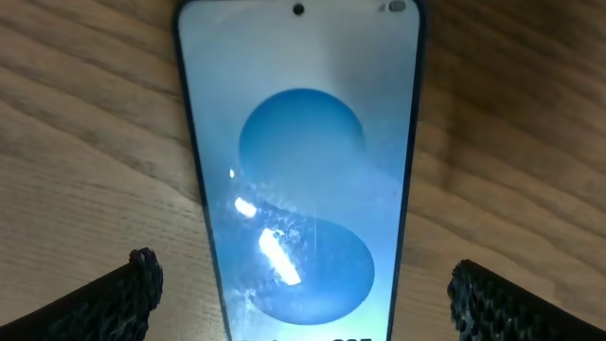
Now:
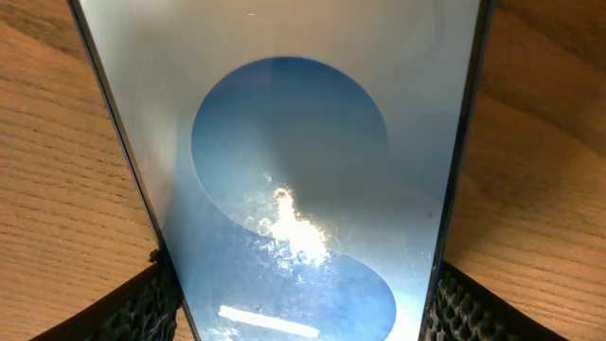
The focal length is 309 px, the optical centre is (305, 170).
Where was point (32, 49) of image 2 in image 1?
[136, 178]
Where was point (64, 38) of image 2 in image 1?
[155, 172]
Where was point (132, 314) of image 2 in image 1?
on the gripper
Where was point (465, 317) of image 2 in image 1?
on the gripper
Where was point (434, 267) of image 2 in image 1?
on the gripper
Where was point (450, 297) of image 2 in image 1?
on the gripper
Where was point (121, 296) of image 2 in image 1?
on the gripper
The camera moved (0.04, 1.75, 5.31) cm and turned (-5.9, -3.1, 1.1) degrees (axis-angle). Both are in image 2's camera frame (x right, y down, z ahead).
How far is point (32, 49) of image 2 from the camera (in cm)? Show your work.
Same point in image 1: (136, 178)
Lens distortion: small
Corrected for the turn = (136, 178) rotated by (5.9, 3.1, -1.1) degrees = (157, 149)
Shift in x = 157 - 32 = 125 px
Pixels from centre = 157 - 305 = -148 px
Depth = (focal length * move right - pixels from centre * move ahead) / shift = (309 * 0.04 - (-148) * 5.31) / 125 = (12.36 - (-785.88)) / 125 = 798.24 / 125 = 6.4 cm
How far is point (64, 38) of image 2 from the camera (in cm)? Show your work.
Same point in image 1: (155, 172)
Lens distortion: small
Corrected for the turn = (155, 172) rotated by (5.9, 3.1, -1.1) degrees = (174, 143)
Shift in x = 174 - 64 = 110 px
Pixels from centre = 174 - 305 = -131 px
Depth = (focal length * move right - pixels from centre * move ahead) / shift = (309 * 0.04 - (-131) * 5.31) / 110 = (12.36 - (-695.61)) / 110 = 707.97 / 110 = 6.4 cm
